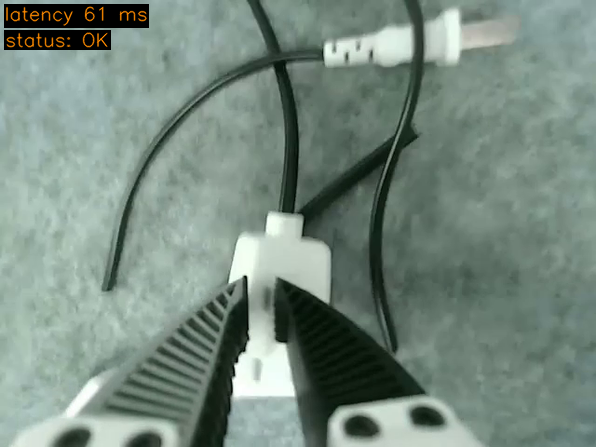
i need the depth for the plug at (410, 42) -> About 12.7 cm.
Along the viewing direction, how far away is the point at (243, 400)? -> That's 15.3 cm.
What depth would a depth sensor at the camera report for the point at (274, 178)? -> The camera is 14.8 cm from the point at (274, 178).
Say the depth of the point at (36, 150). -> Around 16.8 cm.
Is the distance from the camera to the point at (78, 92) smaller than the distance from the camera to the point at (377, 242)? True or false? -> False
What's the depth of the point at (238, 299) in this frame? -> Looks like 11.4 cm.
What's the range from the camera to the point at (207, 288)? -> Looks like 15.5 cm.
